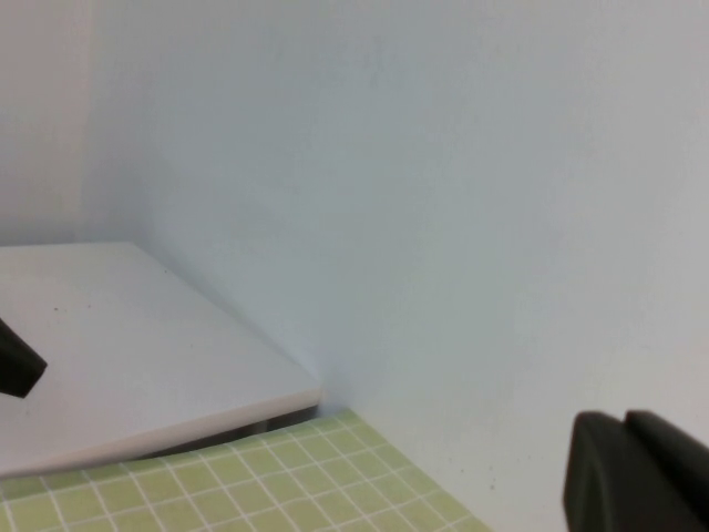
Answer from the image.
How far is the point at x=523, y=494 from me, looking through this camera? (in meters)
0.691m
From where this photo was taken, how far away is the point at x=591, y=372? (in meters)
0.613m
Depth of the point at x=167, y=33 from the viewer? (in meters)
1.119m
